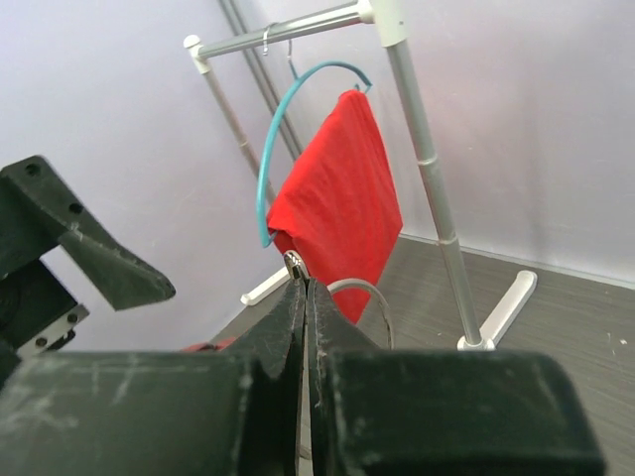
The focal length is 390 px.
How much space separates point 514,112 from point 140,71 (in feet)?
2.28

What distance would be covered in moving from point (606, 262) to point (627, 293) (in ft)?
0.19

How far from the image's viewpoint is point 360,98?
1.995 feet

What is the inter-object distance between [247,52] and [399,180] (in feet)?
1.51

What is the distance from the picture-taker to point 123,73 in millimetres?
755

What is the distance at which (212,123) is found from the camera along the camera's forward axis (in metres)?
0.89

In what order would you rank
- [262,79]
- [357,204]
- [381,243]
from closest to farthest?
[357,204]
[381,243]
[262,79]

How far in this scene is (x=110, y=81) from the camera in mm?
745

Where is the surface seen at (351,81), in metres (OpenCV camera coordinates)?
(0.080, -0.323, 0.780)

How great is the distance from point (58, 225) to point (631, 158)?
66.2cm

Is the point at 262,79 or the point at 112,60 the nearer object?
the point at 112,60

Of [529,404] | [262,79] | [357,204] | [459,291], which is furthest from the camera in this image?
[262,79]

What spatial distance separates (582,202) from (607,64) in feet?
0.70

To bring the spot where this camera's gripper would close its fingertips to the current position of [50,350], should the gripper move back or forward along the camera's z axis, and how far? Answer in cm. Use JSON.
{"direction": "forward", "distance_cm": 7.2}

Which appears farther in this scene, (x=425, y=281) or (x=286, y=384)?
(x=425, y=281)

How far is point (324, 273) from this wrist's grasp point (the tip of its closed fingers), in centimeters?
40.5

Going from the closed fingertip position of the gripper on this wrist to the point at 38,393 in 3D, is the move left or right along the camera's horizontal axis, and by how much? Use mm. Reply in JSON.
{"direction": "left", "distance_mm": 21}

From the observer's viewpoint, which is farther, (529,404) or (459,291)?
(459,291)

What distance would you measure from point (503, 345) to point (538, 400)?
0.68 meters

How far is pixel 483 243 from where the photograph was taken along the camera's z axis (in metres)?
0.81

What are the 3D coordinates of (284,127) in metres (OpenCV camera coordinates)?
(-0.072, -0.296, 1.003)

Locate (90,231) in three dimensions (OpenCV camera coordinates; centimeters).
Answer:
(-11.8, -0.6, 20.7)

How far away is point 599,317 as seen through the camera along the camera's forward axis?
1.967 feet

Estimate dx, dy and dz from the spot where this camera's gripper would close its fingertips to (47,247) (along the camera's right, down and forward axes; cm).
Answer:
(-15.0, -1.5, 7.1)

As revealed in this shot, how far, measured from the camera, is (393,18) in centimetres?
34.2

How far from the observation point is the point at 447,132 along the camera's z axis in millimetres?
703

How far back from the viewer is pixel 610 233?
609mm
